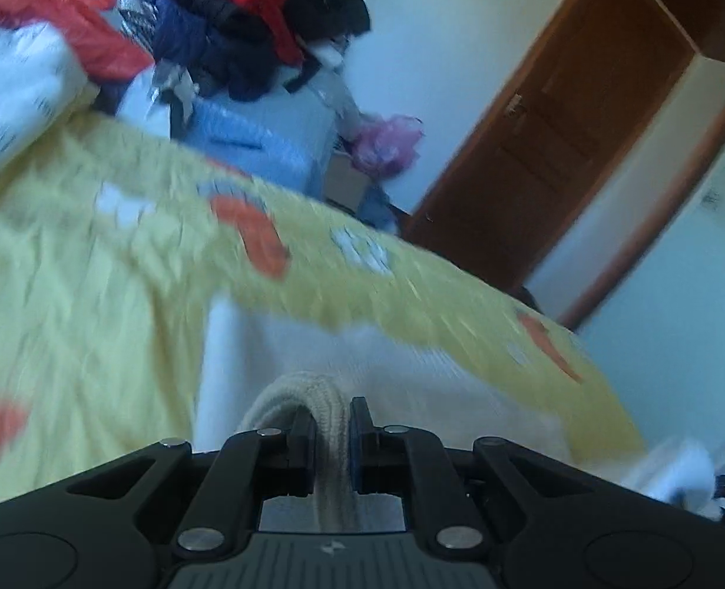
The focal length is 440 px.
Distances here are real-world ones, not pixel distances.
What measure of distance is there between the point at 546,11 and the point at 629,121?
0.887m

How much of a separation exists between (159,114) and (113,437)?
494 mm

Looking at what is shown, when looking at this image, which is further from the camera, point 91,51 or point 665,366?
point 665,366

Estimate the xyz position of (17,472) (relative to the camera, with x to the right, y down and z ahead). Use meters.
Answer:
(-0.176, 0.092, 0.159)

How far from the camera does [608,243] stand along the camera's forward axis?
2453 millimetres

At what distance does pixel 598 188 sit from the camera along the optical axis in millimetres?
2535

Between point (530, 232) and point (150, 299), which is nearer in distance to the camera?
point (150, 299)

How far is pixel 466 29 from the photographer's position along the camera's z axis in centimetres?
204.5

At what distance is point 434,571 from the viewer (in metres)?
0.052

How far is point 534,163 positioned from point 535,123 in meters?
0.252

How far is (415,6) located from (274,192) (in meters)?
2.020

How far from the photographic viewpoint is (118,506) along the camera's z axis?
0.196ft

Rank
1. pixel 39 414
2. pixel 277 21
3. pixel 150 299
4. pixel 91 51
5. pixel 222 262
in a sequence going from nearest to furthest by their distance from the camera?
pixel 39 414 < pixel 150 299 < pixel 222 262 < pixel 91 51 < pixel 277 21

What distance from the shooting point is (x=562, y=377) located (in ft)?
2.109

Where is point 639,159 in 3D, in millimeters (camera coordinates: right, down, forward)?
(1817, -881, 2343)

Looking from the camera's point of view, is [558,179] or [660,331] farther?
[558,179]

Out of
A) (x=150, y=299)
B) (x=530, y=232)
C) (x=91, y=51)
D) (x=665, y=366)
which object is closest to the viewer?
(x=150, y=299)

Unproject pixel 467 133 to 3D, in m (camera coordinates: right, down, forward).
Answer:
(0.627, -0.942, 2.400)

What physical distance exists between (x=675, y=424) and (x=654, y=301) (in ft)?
1.446

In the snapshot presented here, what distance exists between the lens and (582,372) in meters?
0.723

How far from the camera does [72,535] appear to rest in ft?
0.161

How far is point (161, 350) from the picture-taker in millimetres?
269

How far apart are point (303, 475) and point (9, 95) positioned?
1.408 feet
